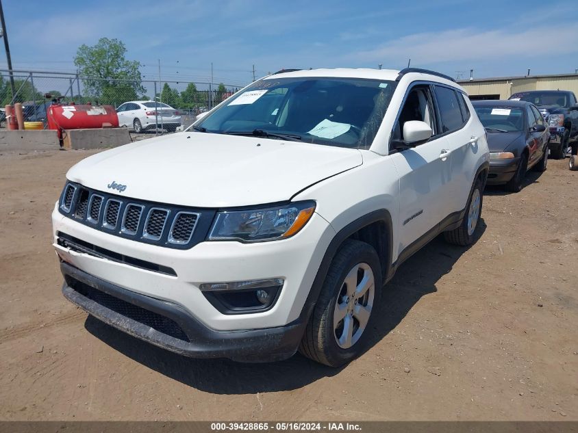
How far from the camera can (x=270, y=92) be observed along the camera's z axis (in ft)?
13.9

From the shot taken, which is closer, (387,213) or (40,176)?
(387,213)

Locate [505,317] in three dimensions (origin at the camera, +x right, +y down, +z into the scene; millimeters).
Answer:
(1772, 823, 3934)

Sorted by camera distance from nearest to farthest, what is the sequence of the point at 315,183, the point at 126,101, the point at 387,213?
the point at 315,183, the point at 387,213, the point at 126,101

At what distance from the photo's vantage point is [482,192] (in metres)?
5.68

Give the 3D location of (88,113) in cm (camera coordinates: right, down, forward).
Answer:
(-597, -305, 1430)

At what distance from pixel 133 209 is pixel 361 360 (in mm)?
1797

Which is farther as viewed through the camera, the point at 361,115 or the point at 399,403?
the point at 361,115

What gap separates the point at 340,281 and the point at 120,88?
18439mm

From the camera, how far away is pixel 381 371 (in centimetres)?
313

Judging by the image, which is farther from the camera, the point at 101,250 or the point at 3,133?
the point at 3,133

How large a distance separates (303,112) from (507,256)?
3037 millimetres

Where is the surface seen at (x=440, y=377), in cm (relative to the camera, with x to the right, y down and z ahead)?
(98, 104, 310)

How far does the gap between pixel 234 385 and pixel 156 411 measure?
487 millimetres

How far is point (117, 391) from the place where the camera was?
9.38 ft

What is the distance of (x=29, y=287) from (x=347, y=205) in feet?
9.79

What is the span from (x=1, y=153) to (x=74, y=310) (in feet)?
36.7

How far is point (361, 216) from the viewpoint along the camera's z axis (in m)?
2.97

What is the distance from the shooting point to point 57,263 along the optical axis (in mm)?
4678

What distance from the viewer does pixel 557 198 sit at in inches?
324

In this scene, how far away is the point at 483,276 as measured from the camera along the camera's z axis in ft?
15.7

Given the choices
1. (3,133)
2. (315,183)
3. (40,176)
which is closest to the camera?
(315,183)

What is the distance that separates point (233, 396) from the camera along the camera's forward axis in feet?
9.39
